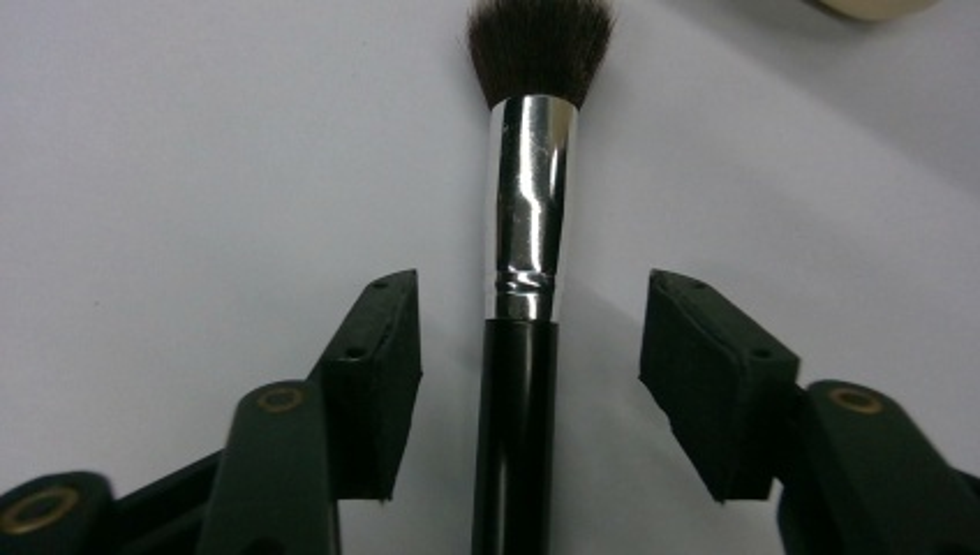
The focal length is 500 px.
* **approx. length of the shiny chrome brush ferrule (cm):** 5.0
* **depth of the shiny chrome brush ferrule (cm):** 11.2
* **the shiny chrome brush ferrule measured width (cm):** 1.8
